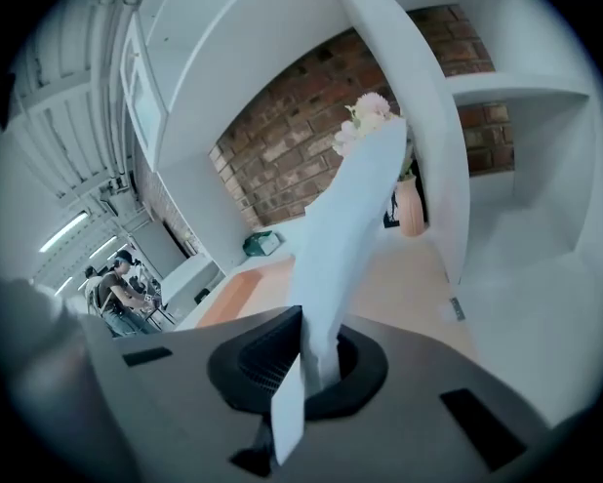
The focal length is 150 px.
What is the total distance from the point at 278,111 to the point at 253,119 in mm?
116

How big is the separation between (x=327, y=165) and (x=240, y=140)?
0.386m

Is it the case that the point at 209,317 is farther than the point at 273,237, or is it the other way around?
the point at 273,237

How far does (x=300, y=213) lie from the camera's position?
1.987 feet

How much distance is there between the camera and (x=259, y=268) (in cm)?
39.9

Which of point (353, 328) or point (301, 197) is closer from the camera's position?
point (353, 328)

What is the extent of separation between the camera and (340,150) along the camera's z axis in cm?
25.7

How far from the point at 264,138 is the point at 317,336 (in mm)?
601

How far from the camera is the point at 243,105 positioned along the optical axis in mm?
351

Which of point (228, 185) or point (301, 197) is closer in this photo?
point (301, 197)

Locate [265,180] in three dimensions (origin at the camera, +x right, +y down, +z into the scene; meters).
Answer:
(-0.151, -0.257, 0.583)

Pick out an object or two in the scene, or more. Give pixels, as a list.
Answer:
- person (119,282)

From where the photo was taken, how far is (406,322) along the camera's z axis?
0.541 feet

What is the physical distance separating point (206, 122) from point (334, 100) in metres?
0.385

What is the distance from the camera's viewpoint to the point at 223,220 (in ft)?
1.964

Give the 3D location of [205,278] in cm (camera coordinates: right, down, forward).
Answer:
(-71.8, 27.9, 98.4)

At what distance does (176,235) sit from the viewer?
1.870m

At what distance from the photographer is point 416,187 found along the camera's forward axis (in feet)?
0.839
